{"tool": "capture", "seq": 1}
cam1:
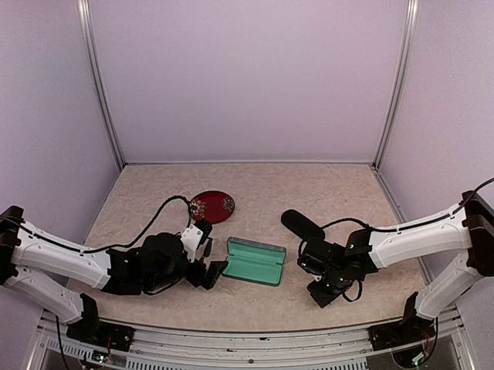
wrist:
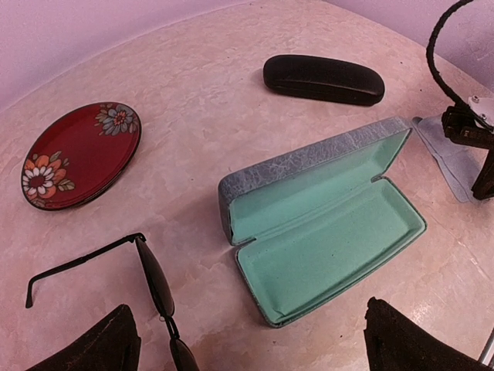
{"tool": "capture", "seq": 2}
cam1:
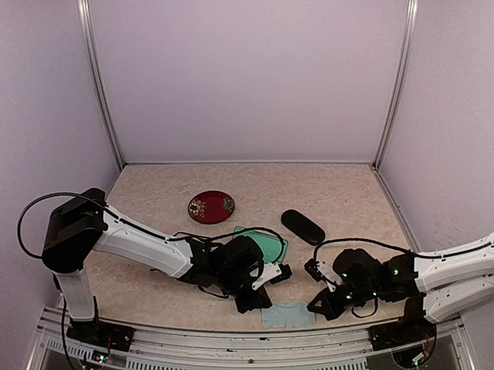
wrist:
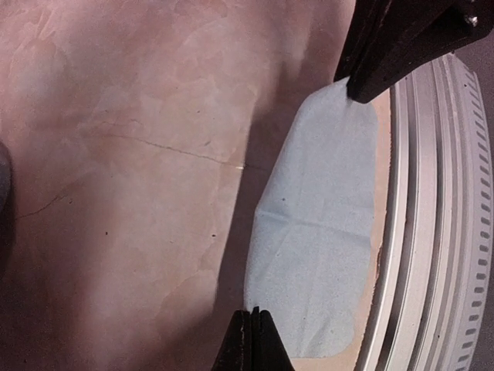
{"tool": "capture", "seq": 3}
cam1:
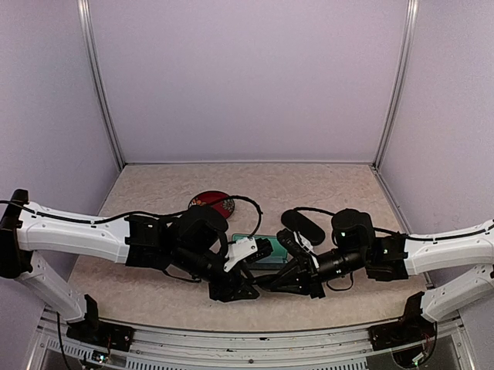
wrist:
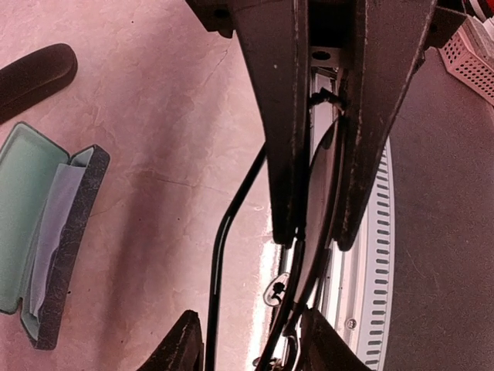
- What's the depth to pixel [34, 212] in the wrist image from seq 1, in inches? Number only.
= 9.2
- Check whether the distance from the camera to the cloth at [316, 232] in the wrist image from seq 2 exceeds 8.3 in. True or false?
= false
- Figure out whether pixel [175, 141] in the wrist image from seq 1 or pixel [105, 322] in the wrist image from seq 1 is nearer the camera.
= pixel [105, 322] in the wrist image from seq 1
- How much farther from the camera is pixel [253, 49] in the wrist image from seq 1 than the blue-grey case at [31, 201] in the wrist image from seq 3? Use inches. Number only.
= 8.6
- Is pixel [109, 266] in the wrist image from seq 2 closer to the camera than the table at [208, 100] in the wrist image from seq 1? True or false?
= true
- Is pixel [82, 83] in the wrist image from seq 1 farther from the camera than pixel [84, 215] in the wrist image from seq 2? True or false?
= true
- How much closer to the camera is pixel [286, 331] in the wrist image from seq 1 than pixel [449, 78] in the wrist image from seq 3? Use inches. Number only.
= 10.4
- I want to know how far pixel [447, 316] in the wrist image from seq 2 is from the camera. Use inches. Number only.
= 5.3
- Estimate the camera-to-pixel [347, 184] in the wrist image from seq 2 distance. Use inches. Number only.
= 4.9
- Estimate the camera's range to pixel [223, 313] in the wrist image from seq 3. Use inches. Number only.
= 8.4
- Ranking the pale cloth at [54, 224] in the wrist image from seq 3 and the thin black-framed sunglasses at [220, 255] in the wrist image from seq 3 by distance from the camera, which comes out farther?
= thin black-framed sunglasses
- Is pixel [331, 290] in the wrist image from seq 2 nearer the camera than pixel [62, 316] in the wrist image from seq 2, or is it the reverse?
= pixel [62, 316] in the wrist image from seq 2
